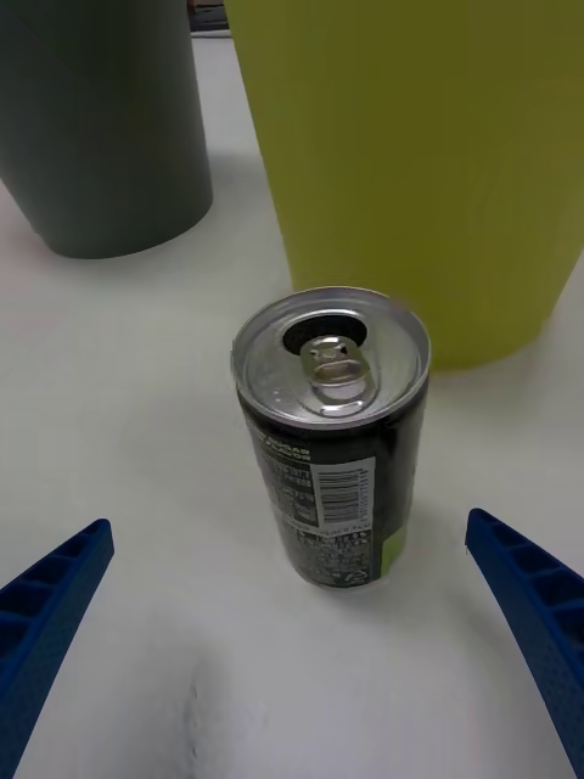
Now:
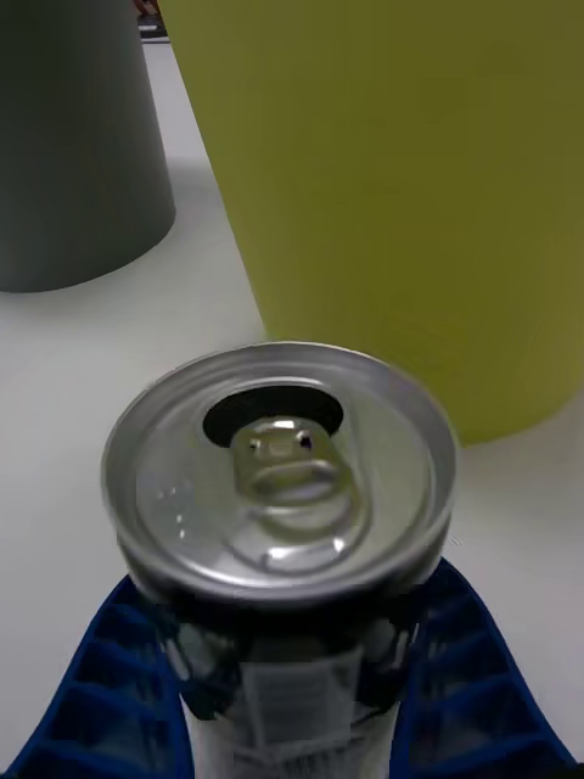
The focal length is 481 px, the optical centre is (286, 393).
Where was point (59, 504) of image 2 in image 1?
[137, 412]
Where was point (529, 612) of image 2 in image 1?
[483, 482]
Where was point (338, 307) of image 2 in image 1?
[354, 263]
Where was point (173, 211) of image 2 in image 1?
[213, 192]
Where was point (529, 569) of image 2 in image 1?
[486, 455]
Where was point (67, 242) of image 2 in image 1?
[129, 217]
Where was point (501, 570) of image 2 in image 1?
[466, 456]
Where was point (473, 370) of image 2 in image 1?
[450, 312]
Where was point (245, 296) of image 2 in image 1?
[276, 264]
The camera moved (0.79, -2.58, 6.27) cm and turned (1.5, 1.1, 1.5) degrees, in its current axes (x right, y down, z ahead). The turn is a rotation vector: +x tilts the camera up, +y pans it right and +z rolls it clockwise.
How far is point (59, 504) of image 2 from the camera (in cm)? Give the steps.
Match in image 1: (137, 412)
Lens distortion: small
Corrected for the turn = (137, 412) rotated by (-1.5, -1.1, -1.5) degrees = (127, 429)
Disparity in y = 429 - 504 = -75 px
Pixels from centre = 429 - 393 = 36 px
Depth = (focal length * move down - pixels from centre * move ahead) / disparity = (481 * (-2.58) - 36 * 6.27) / (-75) = (-1240.98 - 225.72) / (-75) = -1466.7 / (-75) = 19.6 cm
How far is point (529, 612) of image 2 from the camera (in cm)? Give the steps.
Match in image 1: (483, 482)
Lens distortion: small
Corrected for the turn = (483, 482) rotated by (-1.5, -1.1, -1.5) degrees = (476, 489)
Disparity in y = 489 - 612 = -123 px
Pixels from centre = 489 - 393 = 96 px
Depth = (focal length * move down - pixels from centre * move ahead) / disparity = (481 * (-2.58) - 96 * 6.27) / (-123) = (-1240.98 - 601.92) / (-123) = -1842.9 / (-123) = 15.0 cm
